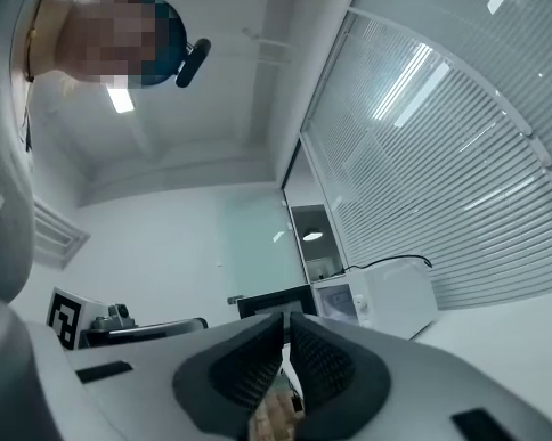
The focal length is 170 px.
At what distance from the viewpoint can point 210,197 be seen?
2204 millimetres

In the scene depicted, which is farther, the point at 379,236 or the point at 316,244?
the point at 316,244

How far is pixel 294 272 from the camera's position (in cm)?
192.3

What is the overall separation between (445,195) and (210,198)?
7.474ft

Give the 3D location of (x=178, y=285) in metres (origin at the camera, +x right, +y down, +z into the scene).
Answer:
(-1.062, 0.689, 1.674)

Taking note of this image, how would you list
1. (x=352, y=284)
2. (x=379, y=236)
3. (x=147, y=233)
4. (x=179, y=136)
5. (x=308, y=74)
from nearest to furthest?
(x=352, y=284) → (x=379, y=236) → (x=308, y=74) → (x=147, y=233) → (x=179, y=136)

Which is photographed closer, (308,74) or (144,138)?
(308,74)

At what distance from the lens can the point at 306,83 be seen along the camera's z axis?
1.283 meters

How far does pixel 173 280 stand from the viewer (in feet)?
5.533

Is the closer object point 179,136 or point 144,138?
point 144,138

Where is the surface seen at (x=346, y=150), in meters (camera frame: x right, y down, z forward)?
(0.439, -0.447, 1.006)

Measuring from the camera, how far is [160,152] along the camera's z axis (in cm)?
247.3

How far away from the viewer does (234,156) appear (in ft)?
8.679

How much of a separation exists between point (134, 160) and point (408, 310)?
356.5 centimetres

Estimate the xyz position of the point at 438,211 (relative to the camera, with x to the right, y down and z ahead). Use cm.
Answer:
(60.2, -4.1, 48.9)

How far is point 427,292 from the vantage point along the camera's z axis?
417 mm

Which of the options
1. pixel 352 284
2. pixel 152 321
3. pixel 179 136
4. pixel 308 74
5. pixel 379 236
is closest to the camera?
pixel 352 284

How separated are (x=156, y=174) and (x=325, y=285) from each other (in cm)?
274.4

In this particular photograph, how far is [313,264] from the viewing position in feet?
6.697

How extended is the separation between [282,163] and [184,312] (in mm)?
2055

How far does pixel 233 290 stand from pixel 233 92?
2.455 metres

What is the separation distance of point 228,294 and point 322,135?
5.758 feet

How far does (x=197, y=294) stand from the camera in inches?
65.58
